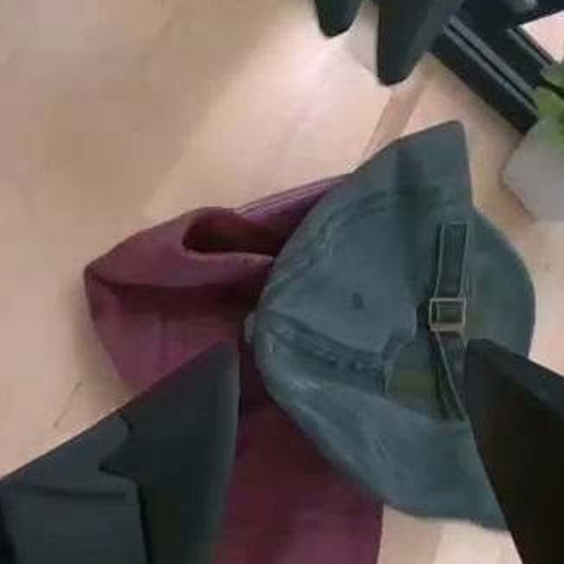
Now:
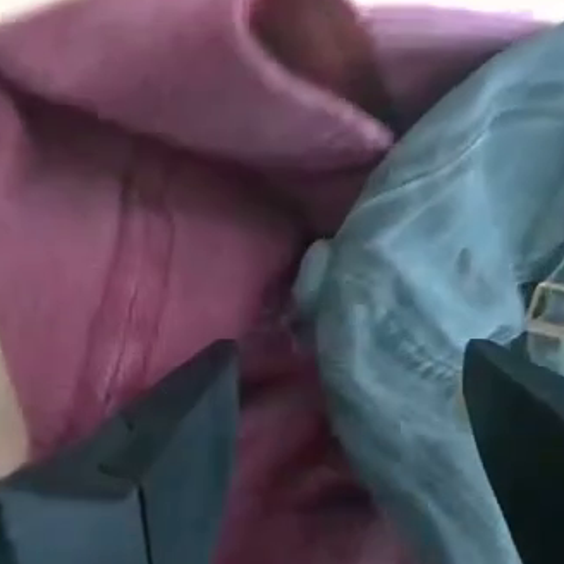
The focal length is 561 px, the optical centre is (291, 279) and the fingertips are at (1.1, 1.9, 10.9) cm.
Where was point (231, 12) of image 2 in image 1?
[177, 237]
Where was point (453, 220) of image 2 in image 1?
[331, 282]
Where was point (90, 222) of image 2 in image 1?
[150, 330]
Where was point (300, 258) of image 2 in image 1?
[245, 323]
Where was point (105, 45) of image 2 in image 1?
[135, 259]
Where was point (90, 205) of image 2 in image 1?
[148, 322]
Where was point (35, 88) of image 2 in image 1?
[116, 281]
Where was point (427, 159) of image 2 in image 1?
[290, 261]
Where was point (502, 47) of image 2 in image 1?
[322, 194]
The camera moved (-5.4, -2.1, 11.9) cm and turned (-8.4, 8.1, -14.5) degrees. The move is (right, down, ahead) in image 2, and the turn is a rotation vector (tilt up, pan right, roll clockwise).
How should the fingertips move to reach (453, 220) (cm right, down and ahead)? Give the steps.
Match in image 1: (331, 282)
Lens distortion: small
With the camera's turn undone = (331, 282) rotated by (8.4, -8.1, 14.5) degrees = (261, 200)
Disparity in x = 261 - 453 = -192 px
Pixels from centre = 261 - 291 = -30 px
Depth = (focal length * move right - pixels from centre * move ahead) / disparity = (561 * (-5.4) - (-30) * 11.9) / (-192) = (-3029.4 - (-357)) / (-192) = -2672.4 / (-192) = 13.9 cm
Right of the camera = (x - centre x) * depth / focal length = (453 - 291) * 13.9 / 561 = 4.0 cm
Down from the camera = (y - centre y) * depth / focal length = (220 - 279) * 13.9 / 561 = -1.5 cm
Offset = (right, down, depth) - fingertips = (4.0, -1.5, 13.9) - (1.1, 1.9, 10.9) = (2.9, -3.4, 3.0) cm
Between the fingers? no
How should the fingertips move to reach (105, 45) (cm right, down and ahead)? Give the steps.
Match in image 1: (135, 259)
Lens distortion: small
With the camera's turn undone = (135, 259) rotated by (8.4, -8.1, 14.5) degrees = (63, 121)
Disparity in y = 121 - 45 = 76 px
Pixels from centre = 121 - 279 = -158 px
Depth = (focal length * move down - pixels from centre * move ahead) / disparity = (561 * (-2.1) - (-158) * 11.9) / 76 = (-1178.1 - (-1880.2)) / 76 = 702.1 / 76 = 9.2 cm
Right of the camera = (x - centre x) * depth / focal length = (105 - 291) * 9.2 / 561 = -3.1 cm
Down from the camera = (y - centre y) * depth / focal length = (45 - 279) * 9.2 / 561 = -3.8 cm
Offset = (right, down, depth) - fingertips = (-3.1, -3.8, 9.2) - (1.1, 1.9, 10.9) = (-4.2, -5.7, -1.7) cm
Between the fingers? no
